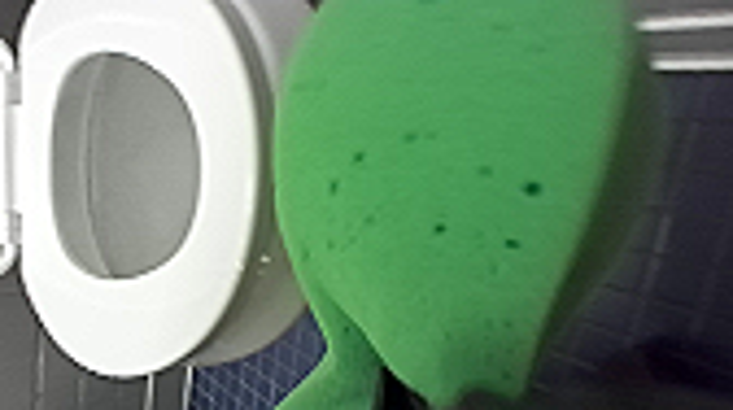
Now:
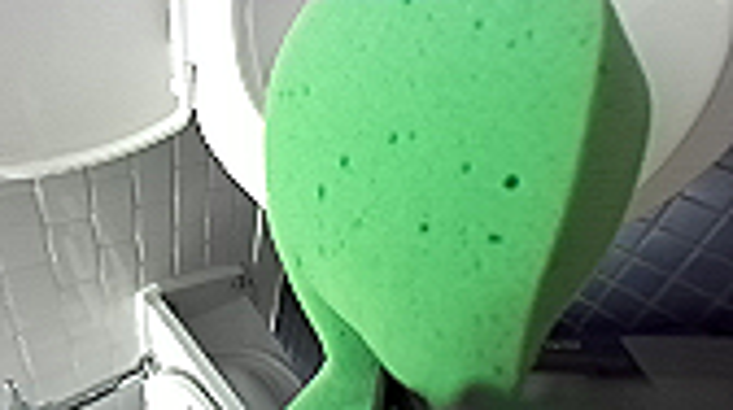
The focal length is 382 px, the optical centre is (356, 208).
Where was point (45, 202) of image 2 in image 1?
out of view
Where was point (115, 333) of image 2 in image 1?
out of view
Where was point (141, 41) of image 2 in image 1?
out of view
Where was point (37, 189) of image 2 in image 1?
out of view
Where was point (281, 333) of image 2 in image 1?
out of view
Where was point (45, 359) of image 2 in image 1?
out of view
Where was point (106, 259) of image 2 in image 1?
out of view
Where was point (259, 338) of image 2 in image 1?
out of view
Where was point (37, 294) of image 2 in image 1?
out of view
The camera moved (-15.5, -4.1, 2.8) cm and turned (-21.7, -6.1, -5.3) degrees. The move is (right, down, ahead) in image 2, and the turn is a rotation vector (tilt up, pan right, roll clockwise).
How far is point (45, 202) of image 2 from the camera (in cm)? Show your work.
Match in image 1: out of view, so can't triangulate
Depth by eye ≈ 67.5 cm
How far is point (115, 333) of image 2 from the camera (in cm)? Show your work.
Match in image 1: out of view, so can't triangulate
Depth by eye ≈ 91.8 cm
